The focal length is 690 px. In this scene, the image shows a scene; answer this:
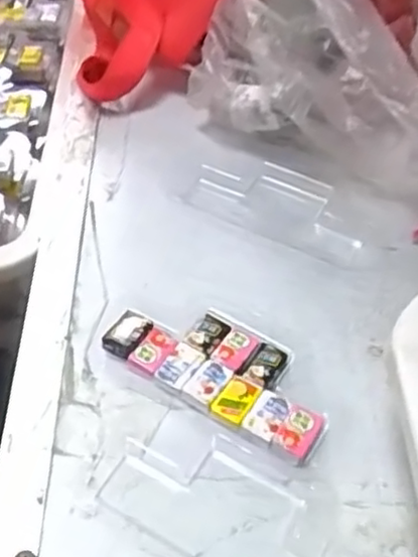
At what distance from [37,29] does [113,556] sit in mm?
533

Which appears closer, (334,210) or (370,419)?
(370,419)

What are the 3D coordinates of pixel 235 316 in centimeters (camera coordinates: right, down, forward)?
(1.4, 2.1, 38.5)

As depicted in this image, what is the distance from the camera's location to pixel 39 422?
33.5cm

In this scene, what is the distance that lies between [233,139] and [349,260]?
137 millimetres

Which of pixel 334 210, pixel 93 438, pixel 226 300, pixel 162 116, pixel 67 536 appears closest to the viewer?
pixel 67 536

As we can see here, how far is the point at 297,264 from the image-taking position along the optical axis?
420 millimetres

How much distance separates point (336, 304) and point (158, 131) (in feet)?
0.62

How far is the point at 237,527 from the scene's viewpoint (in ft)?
1.00

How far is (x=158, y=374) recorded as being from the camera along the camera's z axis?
1.149 ft

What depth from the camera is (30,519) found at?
299 mm

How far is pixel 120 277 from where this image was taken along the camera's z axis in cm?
40.7

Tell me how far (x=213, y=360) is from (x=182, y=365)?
0.02 metres

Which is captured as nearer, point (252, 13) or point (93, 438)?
point (93, 438)

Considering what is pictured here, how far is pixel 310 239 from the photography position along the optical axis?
43.0cm

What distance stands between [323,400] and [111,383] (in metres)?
0.11

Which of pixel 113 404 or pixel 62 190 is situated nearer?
pixel 113 404

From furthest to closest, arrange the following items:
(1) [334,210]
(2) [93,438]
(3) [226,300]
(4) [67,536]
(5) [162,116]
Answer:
(5) [162,116] → (1) [334,210] → (3) [226,300] → (2) [93,438] → (4) [67,536]

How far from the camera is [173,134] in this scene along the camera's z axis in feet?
1.64

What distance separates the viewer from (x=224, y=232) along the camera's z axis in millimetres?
435

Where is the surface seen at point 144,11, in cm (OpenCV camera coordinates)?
(-4.8, -19.3, 52.2)

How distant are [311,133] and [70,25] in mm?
316

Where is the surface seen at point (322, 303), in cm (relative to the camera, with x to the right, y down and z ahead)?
(6.4, 1.5, 39.8)
